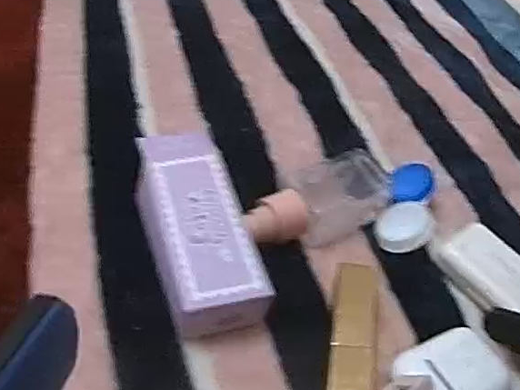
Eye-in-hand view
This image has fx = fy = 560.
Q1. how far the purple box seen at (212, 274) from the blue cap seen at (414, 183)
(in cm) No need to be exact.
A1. approx. 13 centimeters

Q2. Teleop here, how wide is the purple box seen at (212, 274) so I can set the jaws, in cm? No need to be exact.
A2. approx. 4 centimeters

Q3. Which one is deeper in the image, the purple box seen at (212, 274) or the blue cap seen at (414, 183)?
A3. the blue cap

